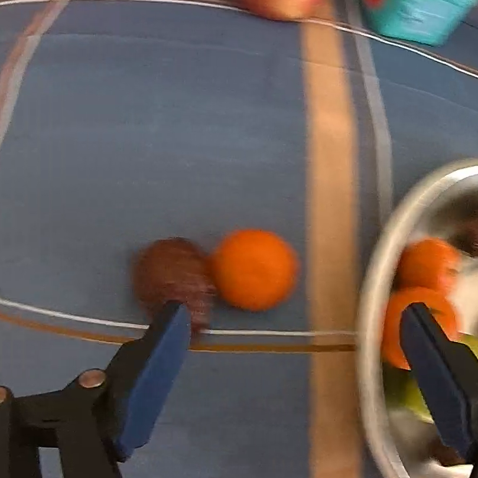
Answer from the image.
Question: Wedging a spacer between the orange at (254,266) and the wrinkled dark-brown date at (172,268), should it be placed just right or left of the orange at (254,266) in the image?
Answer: left

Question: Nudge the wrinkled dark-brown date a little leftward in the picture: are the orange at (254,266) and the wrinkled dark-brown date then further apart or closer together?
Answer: further apart

